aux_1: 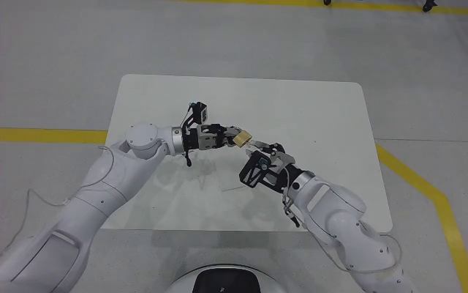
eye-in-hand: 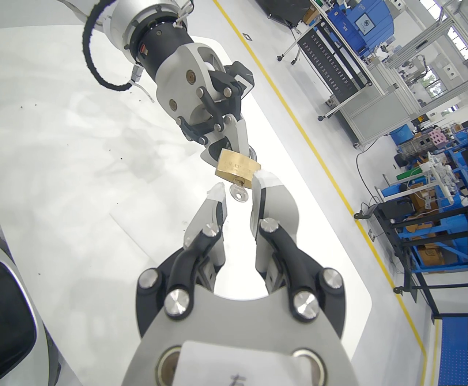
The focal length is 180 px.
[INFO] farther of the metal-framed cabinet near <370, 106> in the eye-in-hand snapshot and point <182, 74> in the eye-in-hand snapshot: metal-framed cabinet near <370, 106> in the eye-in-hand snapshot
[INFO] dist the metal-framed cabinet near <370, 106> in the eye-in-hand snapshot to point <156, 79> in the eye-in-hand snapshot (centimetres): 344.3
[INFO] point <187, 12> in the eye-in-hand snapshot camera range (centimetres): 15.7
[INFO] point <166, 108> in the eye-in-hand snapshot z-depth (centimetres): 18.5
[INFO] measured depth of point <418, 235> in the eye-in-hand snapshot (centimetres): 211.3
